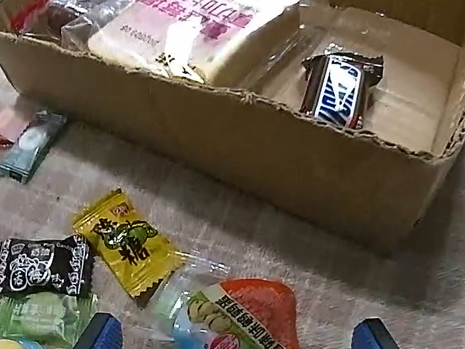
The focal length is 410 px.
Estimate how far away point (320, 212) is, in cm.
15.2
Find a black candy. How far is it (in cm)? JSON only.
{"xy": [44, 266], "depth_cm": 15.8}
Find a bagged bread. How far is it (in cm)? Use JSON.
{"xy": [198, 19], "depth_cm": 18.3}
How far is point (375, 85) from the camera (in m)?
0.194
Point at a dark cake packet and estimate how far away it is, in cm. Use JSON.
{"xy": [67, 6], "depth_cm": 20.8}
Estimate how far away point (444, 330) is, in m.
0.136
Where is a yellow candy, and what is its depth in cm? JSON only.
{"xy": [129, 243], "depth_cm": 16.2}
